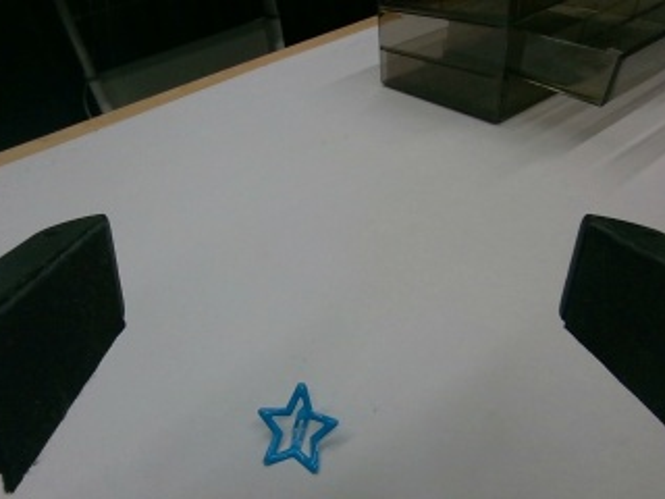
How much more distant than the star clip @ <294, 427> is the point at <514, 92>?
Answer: 6.3 in.
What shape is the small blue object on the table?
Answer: a five-pointed star
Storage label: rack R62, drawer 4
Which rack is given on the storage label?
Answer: R62
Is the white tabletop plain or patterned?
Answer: plain
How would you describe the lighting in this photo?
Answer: The lighting is rather dim, with soft shadows on the table and a dark background.
